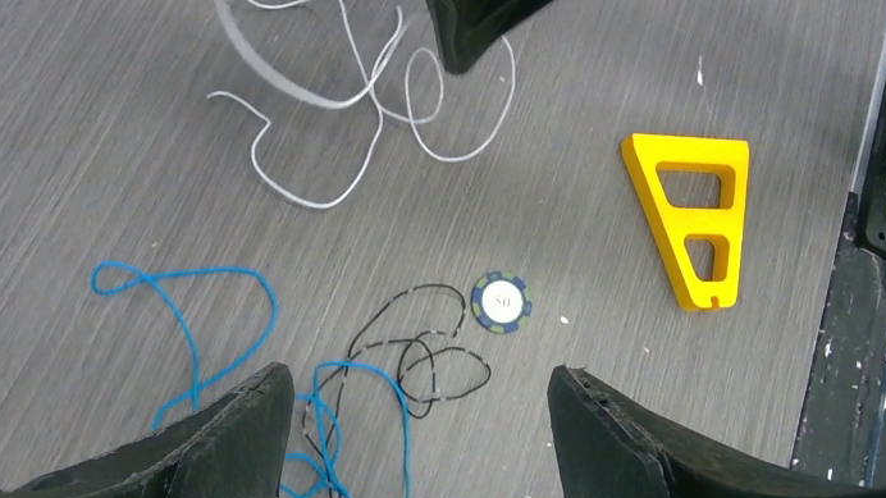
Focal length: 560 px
If the robot clears objects from right to left in the image, which does it pick first, the poker chip at (501, 293) or the yellow triangle?
the yellow triangle
If the arms must not cross, with one working from the image's left and the other from its right, which object goes to the right arm, the yellow triangle or the poker chip at (501, 293)?
the yellow triangle
Rejecting the object shown higher in the frame, which of the poker chip at (501, 293) or the yellow triangle would be chosen?
the poker chip
Scanning the photo bottom row first and moving up, which gets encountered later, the poker chip at (501, 293) or the yellow triangle?
the yellow triangle
